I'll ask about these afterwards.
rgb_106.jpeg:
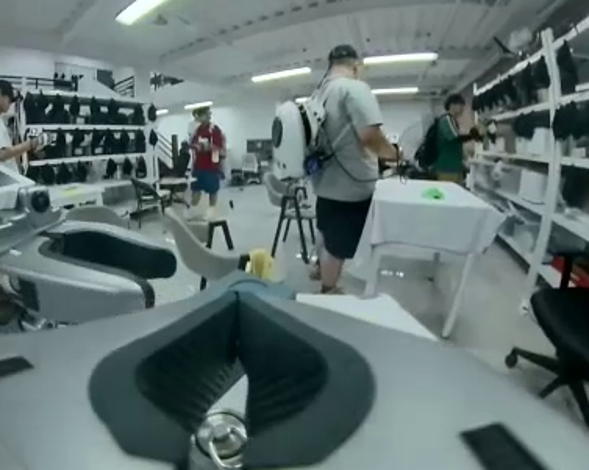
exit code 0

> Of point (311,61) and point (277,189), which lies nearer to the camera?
Point (277,189)
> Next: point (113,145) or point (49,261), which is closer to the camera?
Point (49,261)
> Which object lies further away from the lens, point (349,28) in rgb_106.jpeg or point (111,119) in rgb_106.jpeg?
Point (349,28) in rgb_106.jpeg
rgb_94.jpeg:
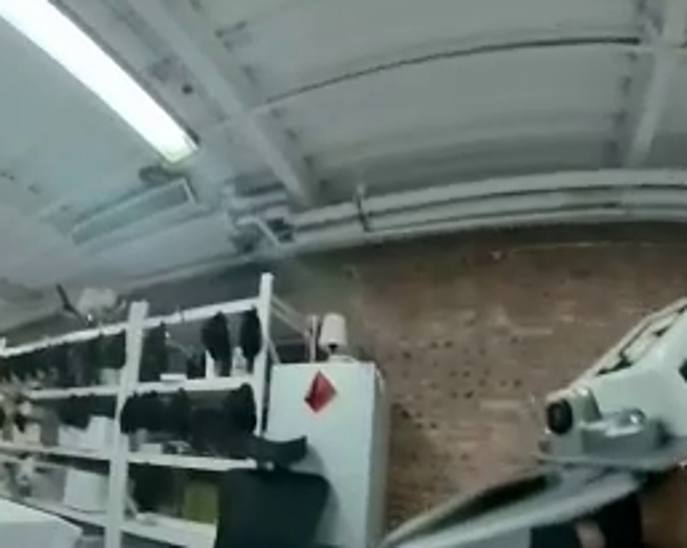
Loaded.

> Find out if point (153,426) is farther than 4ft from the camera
Yes
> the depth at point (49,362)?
~8.4ft
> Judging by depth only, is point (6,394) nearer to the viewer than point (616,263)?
No
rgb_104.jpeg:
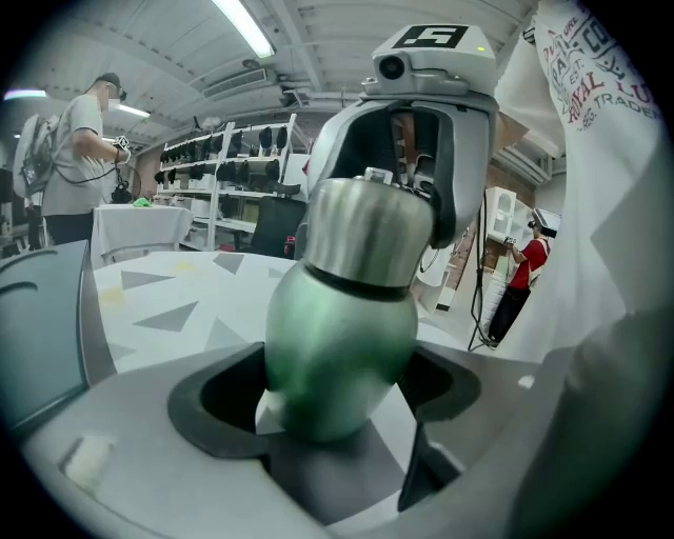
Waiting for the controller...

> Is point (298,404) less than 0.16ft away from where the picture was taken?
No
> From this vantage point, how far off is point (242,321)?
~0.5ft
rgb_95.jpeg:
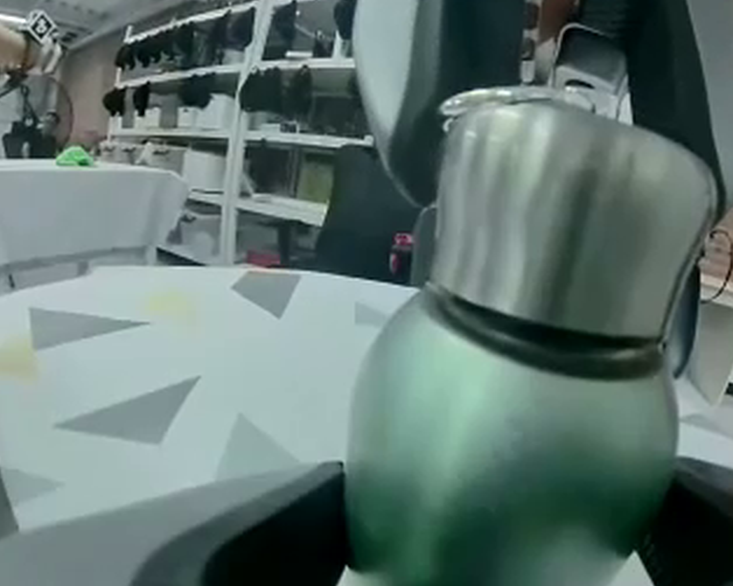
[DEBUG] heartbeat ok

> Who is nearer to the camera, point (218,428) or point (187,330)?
Point (218,428)
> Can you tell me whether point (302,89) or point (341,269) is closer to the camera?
Point (341,269)
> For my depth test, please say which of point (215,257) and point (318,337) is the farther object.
Point (215,257)
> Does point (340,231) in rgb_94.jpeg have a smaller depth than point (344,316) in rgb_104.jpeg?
No
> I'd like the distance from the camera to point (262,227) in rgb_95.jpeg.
~8.4ft
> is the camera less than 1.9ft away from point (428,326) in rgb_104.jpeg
Yes
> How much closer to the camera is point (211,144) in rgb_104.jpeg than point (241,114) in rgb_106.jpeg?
9.2ft
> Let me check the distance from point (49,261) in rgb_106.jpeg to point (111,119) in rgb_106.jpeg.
~11.5ft
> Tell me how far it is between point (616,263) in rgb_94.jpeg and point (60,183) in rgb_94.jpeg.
~12.3ft
